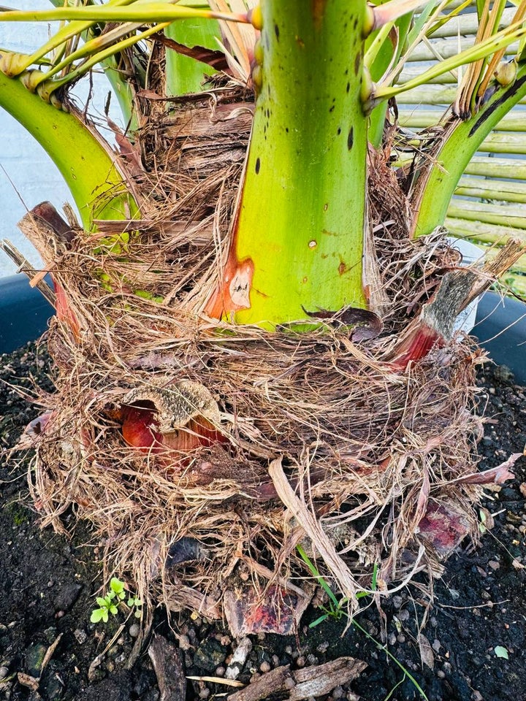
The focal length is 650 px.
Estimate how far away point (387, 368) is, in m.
0.452
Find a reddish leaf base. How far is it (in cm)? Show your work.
Location: (165, 442)
Edges: (115, 416), (223, 441)
Apparent size = √((223 − 115)² + (441 − 416)²) = 111 px
Real size ≈ 8.2 cm
Depth = focal length × real size ÷ apparent size = 650 × 8.2 ÷ 111 = 48.0 cm
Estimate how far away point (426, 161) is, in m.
0.547
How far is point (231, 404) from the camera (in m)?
0.448
